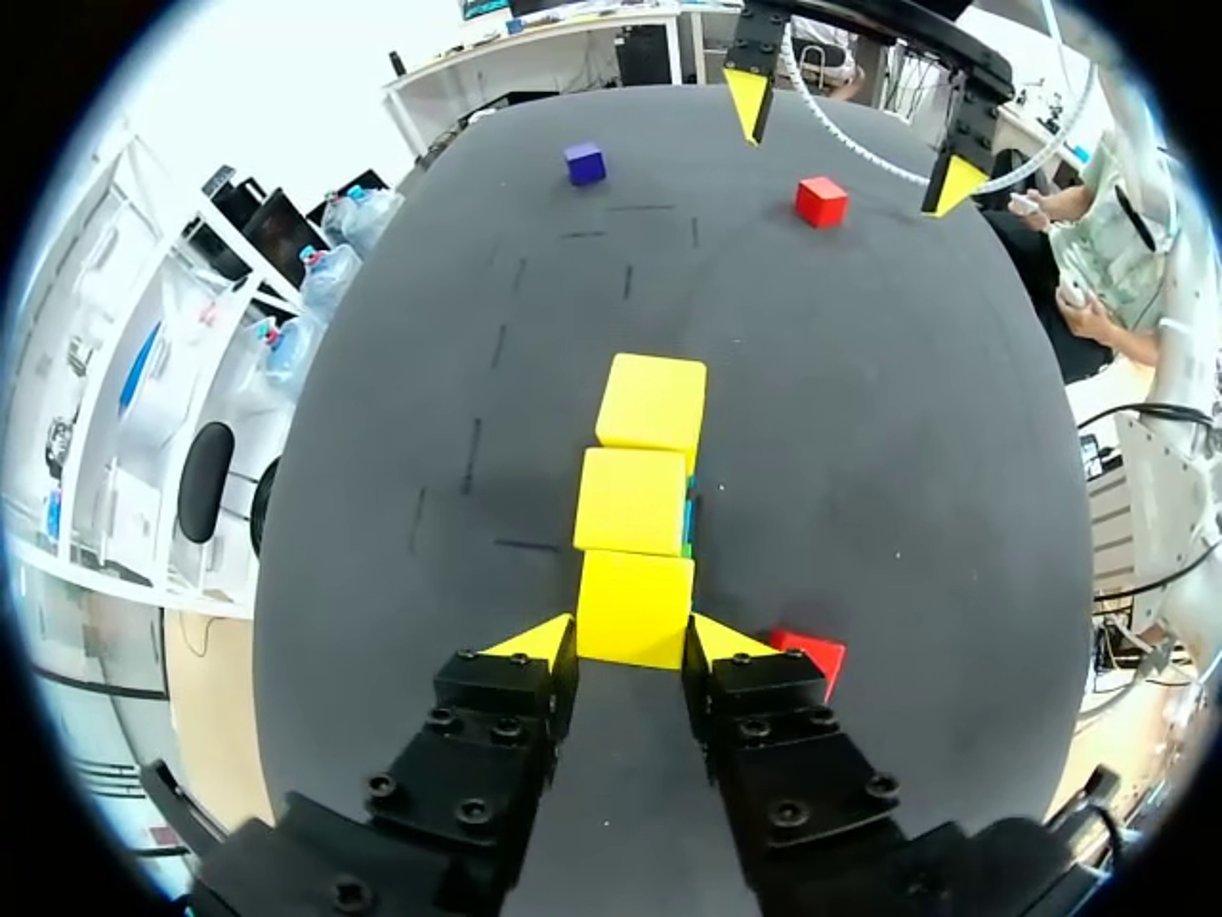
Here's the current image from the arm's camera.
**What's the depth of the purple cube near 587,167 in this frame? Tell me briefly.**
288 millimeters from the camera.

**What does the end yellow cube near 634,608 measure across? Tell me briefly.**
I'd estimate 31 millimeters.

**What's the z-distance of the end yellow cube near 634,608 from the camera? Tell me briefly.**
The end yellow cube near 634,608 sits about 106 millimeters away.

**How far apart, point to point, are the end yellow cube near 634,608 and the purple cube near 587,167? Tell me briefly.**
Somewhere around 360 millimeters.

